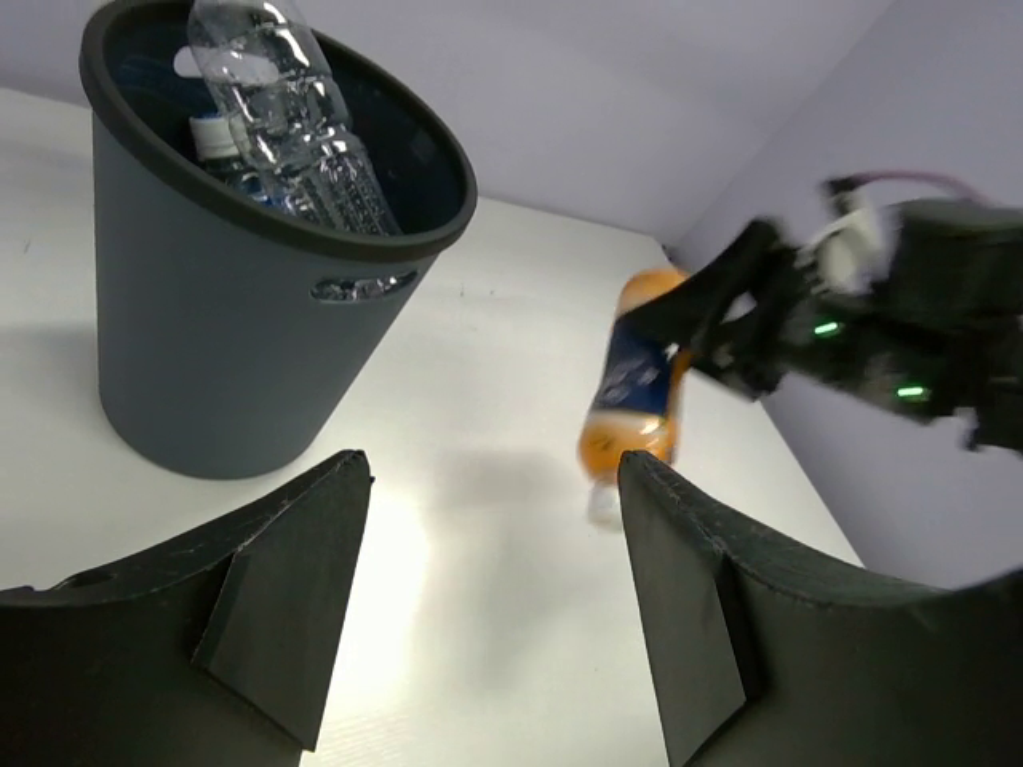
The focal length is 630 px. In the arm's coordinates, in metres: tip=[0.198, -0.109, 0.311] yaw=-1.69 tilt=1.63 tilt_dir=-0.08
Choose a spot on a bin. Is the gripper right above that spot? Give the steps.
Bin: at (235, 334)
Spot straight below the gripper: (242, 749)
Offset right in the image ≈ -0.075 m
Offset up in the image ≈ 0.131 m
Image right, in the arm's axes = (cos(yaw), sin(yaw)) = (cos(-1.69), sin(-1.69)) = (-0.119, -0.993)
Image up, in the arm's axes = (-sin(yaw), cos(yaw)) = (0.993, -0.119)
Move = offset right · image right + offset up · image up = -0.075 · (-0.119, -0.993) + 0.131 · (0.993, -0.119) = (0.139, 0.059) m
Goal = tip + move = (0.198, -0.109) + (0.139, 0.059) = (0.337, -0.050) m
Length of the move = √(0.139² + 0.059²) = 0.151 m
Lined up (within 0.02 m)? 0.151 ≥ 0.02, so no
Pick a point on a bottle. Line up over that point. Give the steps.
Bottle: at (264, 67)
Spot straight below the gripper: (242, 749)
Offset right in the image ≈ -0.111 m (as if seen from straight overhead; perspective puts the point's pixel right of the landing spot)
Offset up in the image ≈ 0.256 m
Image right, in the arm's axes = (cos(yaw), sin(yaw)) = (cos(-1.69), sin(-1.69)) = (-0.119, -0.993)
Image up, in the arm's axes = (-sin(yaw), cos(yaw)) = (0.993, -0.119)
Move = offset right · image right + offset up · image up = -0.111 · (-0.119, -0.993) + 0.256 · (0.993, -0.119) = (0.267, 0.080) m
Goal = tip + move = (0.198, -0.109) + (0.267, 0.080) = (0.465, -0.029) m
Length of the move = √(0.267² + 0.080²) = 0.279 m
Already lined up (within 0.02 m)? 0.279 ≥ 0.02, so no
